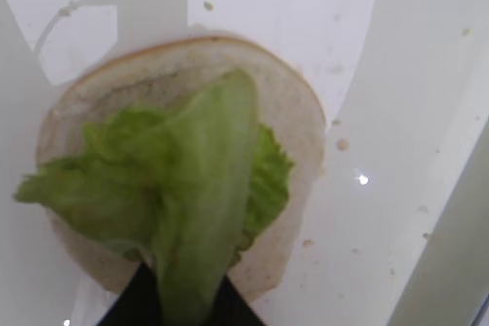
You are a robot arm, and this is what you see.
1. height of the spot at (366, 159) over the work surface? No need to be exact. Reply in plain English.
It's 0 in up.
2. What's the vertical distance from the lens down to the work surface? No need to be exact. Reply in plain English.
The camera is at 6 in.
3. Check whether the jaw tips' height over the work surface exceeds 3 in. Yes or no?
No
